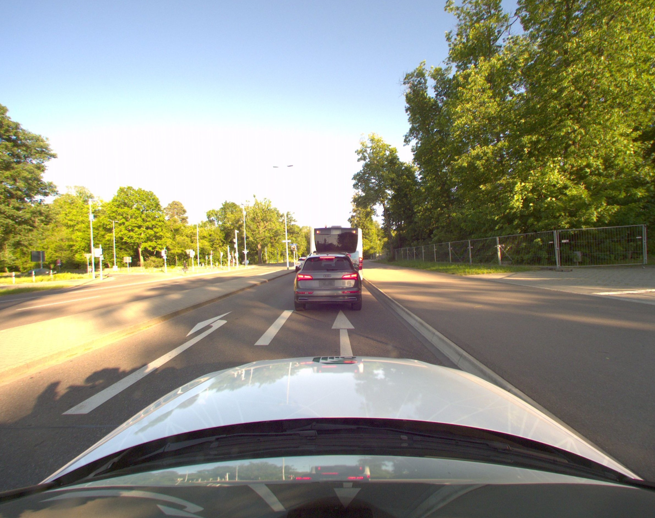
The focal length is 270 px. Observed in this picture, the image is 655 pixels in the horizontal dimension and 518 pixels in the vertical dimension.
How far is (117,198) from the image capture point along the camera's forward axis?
6603 centimetres

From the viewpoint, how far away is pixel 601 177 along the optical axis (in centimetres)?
1369

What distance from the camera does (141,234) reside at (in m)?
67.2

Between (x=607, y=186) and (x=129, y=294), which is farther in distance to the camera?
(x=607, y=186)

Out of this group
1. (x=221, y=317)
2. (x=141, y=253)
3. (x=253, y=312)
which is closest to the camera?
(x=221, y=317)

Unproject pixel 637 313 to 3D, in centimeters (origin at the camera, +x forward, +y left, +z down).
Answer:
(498, -586, 101)

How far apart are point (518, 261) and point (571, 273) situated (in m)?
4.99

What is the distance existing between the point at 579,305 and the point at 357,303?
4.98 m

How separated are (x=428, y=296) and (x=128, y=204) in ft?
262

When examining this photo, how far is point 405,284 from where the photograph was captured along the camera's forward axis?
11.8 m

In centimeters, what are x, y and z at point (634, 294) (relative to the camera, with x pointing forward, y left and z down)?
(664, -775, 87)

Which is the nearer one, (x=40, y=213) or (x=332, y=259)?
(x=332, y=259)

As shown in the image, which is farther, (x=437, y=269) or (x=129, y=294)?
(x=437, y=269)

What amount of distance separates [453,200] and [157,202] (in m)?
71.6

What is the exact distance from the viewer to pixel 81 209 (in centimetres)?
7112

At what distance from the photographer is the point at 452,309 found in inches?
249

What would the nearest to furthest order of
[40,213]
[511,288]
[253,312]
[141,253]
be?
[253,312] < [511,288] < [40,213] < [141,253]

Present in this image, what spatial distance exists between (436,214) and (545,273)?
17.0 meters

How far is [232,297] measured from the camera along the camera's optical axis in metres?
10.6

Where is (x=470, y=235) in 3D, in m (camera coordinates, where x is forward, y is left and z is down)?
(23.32, -12.63, -2.01)

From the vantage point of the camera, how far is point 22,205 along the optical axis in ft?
88.1

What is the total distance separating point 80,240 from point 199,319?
81.1 meters

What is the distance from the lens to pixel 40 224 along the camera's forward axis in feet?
91.4
